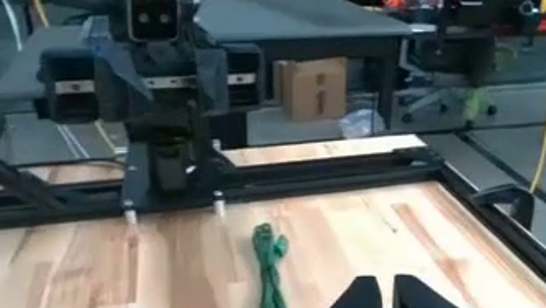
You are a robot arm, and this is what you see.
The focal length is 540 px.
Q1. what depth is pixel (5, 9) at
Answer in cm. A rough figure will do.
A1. About 280 cm from the camera.

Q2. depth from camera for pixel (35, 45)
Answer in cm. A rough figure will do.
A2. I'd estimate 123 cm.

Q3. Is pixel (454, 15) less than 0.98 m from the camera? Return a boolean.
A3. false

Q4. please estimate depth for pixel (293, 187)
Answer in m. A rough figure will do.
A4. 0.71 m.

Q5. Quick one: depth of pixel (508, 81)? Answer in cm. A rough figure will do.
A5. Its depth is about 385 cm.

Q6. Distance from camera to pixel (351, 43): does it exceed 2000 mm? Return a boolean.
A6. false

